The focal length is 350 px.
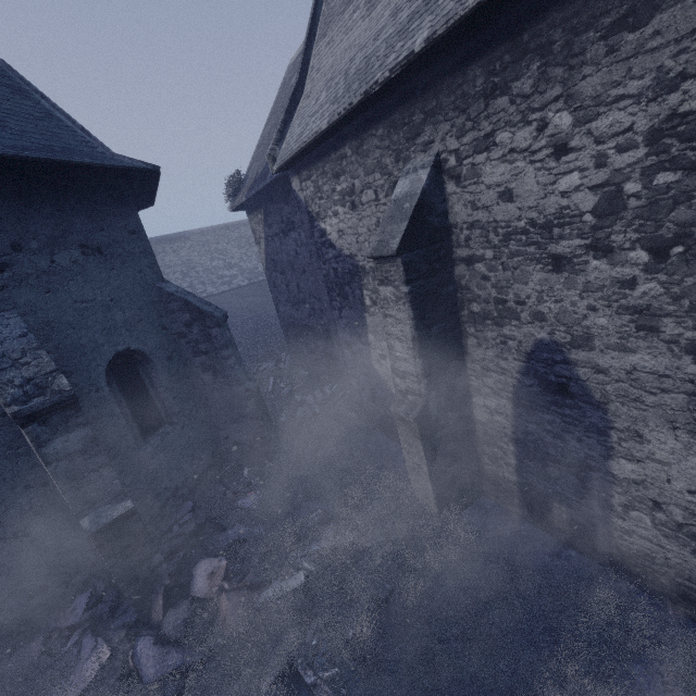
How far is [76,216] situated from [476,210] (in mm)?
6692

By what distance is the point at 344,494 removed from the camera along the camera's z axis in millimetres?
7238

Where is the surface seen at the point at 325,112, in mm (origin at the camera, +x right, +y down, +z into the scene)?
(-389, -4112, 6078)

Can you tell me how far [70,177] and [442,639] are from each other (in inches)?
361

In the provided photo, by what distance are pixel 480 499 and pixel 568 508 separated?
1.71 meters

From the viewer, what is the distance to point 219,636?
4.82 meters

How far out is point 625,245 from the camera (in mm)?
3344

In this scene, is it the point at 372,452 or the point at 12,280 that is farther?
the point at 372,452

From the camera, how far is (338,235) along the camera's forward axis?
7.55 meters

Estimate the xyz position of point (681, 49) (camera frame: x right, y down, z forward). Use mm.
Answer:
(2514, -2252, 2625)

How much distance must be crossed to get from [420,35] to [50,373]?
20.7 feet

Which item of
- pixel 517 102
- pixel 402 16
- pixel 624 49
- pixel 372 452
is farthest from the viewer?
pixel 372 452

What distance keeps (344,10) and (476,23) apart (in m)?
4.84

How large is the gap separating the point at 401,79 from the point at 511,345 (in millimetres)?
3853

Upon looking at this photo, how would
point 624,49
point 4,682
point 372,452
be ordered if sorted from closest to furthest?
point 624,49 < point 4,682 < point 372,452

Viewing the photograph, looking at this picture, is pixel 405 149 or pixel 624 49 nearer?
pixel 624 49

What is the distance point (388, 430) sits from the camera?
8.84 metres

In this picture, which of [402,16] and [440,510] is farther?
[440,510]

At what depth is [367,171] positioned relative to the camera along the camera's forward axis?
6051mm

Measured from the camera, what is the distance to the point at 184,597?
5453 millimetres

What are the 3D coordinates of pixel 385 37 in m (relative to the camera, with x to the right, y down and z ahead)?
(0.52, -4.34, 4.86)

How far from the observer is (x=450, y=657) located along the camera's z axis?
4125mm

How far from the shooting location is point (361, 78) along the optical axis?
5.11 meters
